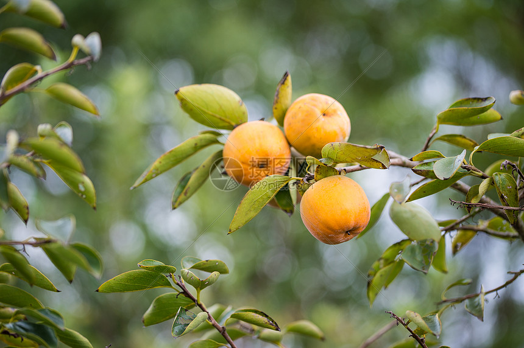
What's the camera's distance to the persimmon fruit seen at (335, 209), in cm? -> 39.4 centimeters
Let me check the distance from point (329, 196) to the yellow-green leaf seen at (177, 156). Give it in cm. -> 14.7 centimeters
Can you tell how far the yellow-green leaf seen at (177, 156) is from the camera, in cm? -> 46.1 centimeters
Which is more close to camera, point (329, 196) or point (225, 107)? -> point (329, 196)
What is the distance between the camera and point (66, 227), in cm? -> 34.2 centimeters
Along the viewing direction, how far away is point (507, 143), in cm? -> 38.1 centimeters
